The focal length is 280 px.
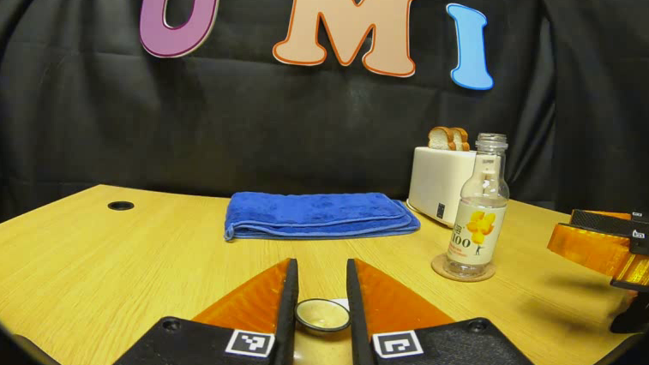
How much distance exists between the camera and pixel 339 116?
0.578 meters

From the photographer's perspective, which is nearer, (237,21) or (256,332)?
(256,332)

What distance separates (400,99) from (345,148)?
7.30 inches

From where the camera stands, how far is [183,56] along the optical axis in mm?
469

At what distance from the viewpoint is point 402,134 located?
0.617 metres

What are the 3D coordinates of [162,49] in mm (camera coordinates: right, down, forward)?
(-347, -304, 439)

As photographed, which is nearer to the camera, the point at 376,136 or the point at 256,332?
the point at 256,332

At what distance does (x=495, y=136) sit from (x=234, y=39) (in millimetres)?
522

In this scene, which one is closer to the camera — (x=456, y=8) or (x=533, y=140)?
(x=456, y=8)

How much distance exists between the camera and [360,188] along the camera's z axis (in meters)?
0.638

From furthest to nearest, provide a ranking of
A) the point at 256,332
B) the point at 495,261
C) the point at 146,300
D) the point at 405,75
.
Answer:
the point at 405,75
the point at 495,261
the point at 146,300
the point at 256,332

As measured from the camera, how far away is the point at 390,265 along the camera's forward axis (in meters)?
0.342

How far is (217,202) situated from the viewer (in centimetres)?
54.9

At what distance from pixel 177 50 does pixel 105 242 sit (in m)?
0.435

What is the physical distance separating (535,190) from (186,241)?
37.94 inches

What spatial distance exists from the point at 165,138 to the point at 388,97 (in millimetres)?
517

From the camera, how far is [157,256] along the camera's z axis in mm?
287

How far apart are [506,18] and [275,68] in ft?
2.488

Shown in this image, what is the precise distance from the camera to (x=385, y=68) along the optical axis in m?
0.564

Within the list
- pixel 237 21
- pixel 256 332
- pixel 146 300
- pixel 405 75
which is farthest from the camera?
pixel 405 75

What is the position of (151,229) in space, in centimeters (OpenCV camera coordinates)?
(-26.6, 9.3, 36.2)

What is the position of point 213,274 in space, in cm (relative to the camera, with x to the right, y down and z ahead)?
(-12.3, 12.3, 28.0)

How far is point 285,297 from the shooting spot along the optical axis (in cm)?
11.0
